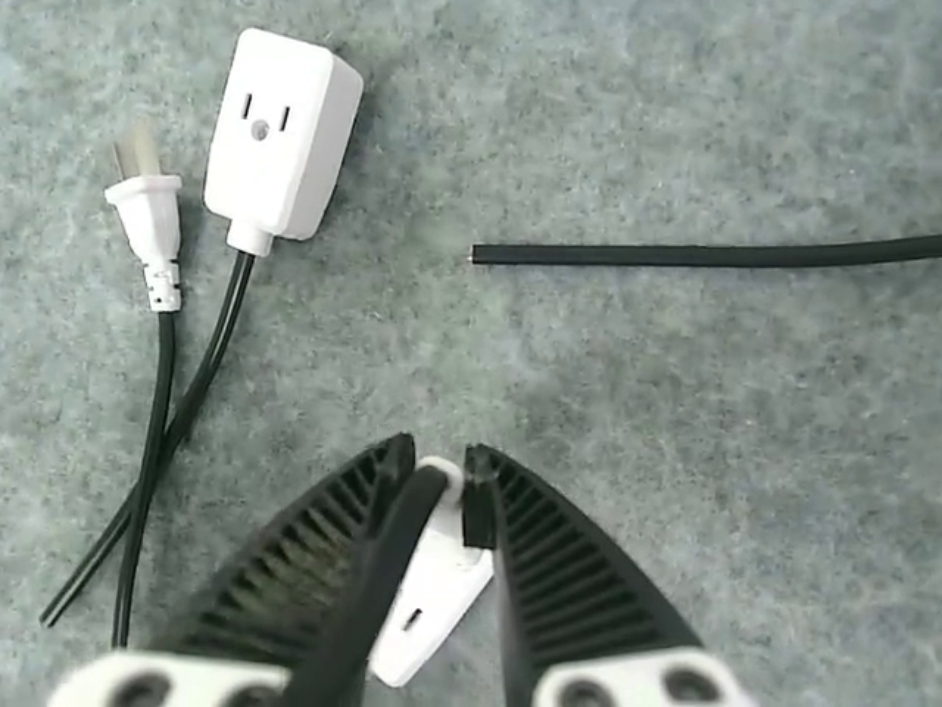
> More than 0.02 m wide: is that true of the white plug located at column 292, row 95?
yep
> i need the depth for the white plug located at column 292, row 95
0.184 m
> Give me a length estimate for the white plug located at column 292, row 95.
0.060 m
